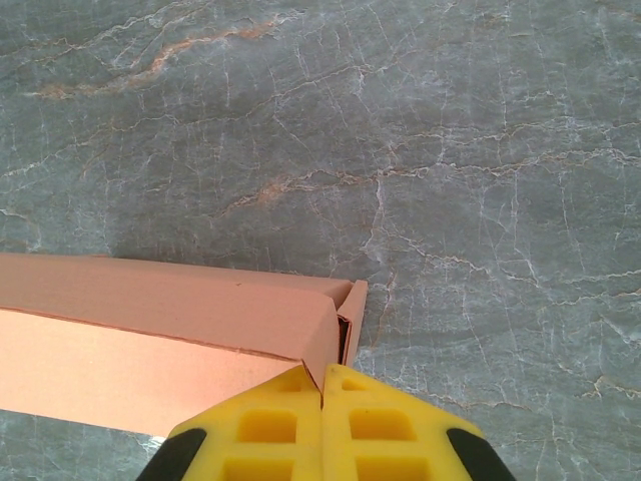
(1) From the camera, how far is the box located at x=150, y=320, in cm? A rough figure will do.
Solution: 10
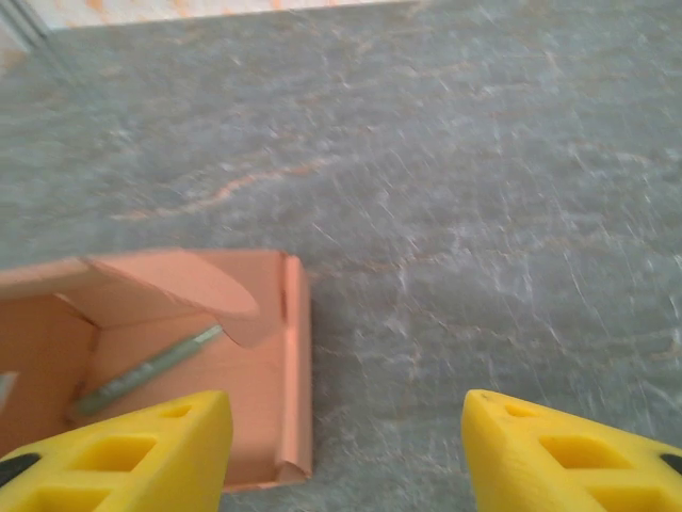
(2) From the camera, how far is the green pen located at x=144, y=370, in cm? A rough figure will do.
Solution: 24
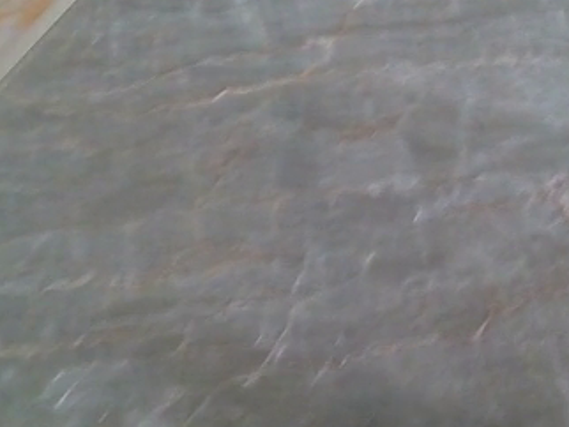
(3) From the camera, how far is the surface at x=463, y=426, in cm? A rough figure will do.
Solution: 17
